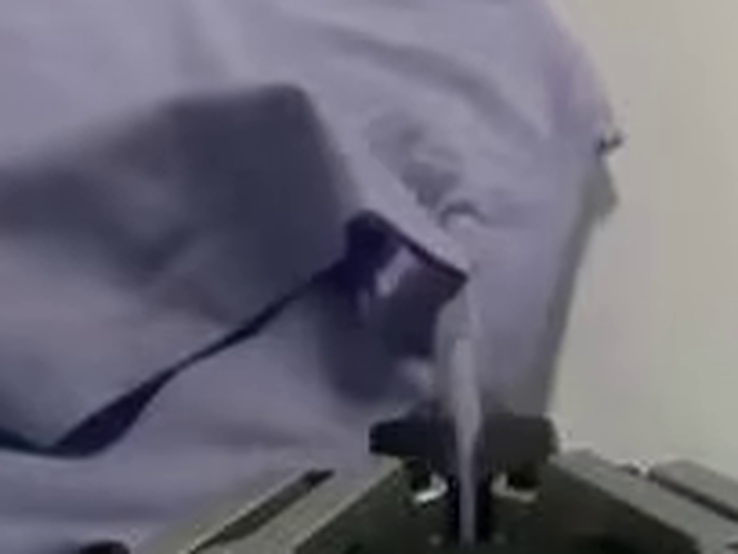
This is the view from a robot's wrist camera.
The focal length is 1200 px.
From the lens, the surface at x=443, y=200 is about 312 millimetres away.
The camera depth at the surface at x=620, y=146 is 355 millimetres.
The surface at x=425, y=316 lies at roughly 278 millimetres from the camera.
The depth of the surface at x=27, y=168 is 284 millimetres.
The distance from the camera to the surface at x=27, y=439 comes out to 260 millimetres.
